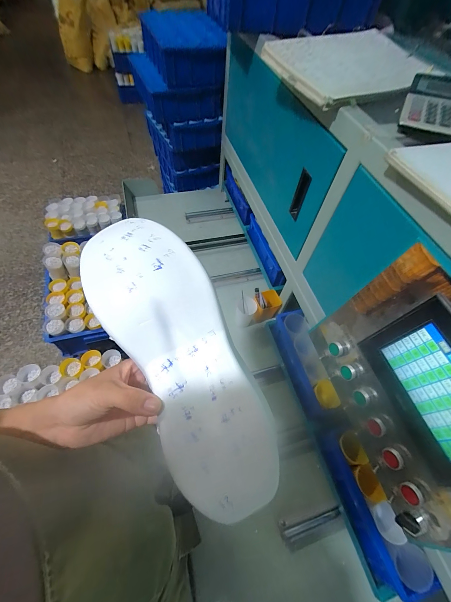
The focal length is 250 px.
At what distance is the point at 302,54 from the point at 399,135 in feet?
0.831

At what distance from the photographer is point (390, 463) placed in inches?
8.47

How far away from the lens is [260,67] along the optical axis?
620 mm

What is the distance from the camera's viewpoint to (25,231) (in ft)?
5.102

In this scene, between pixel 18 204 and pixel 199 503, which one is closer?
pixel 199 503

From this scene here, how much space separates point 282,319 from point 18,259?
1.566 meters

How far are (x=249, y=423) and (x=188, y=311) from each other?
0.119m

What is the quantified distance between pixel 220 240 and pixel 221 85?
0.510 metres

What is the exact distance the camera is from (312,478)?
2.059ft

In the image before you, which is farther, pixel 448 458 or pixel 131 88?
pixel 131 88

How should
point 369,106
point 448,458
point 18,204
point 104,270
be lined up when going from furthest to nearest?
1. point 18,204
2. point 369,106
3. point 448,458
4. point 104,270

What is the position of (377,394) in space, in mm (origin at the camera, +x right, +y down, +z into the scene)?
(248, 153, 414)

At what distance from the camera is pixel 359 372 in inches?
17.28

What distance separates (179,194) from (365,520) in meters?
1.232

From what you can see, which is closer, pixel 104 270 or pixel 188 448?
pixel 188 448

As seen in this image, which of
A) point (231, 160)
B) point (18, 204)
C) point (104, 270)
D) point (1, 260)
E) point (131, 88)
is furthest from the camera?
point (131, 88)

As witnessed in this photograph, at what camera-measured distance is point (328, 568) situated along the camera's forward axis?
54.8 centimetres

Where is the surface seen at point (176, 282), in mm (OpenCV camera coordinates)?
(-50, -19, 257)

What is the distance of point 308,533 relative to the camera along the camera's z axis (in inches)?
22.68

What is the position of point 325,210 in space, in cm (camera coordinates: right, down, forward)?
(20.0, -18.1, 50.5)

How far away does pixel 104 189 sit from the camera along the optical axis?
1891 mm

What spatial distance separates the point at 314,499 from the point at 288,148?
0.877 meters

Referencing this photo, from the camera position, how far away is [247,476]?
0.222 m
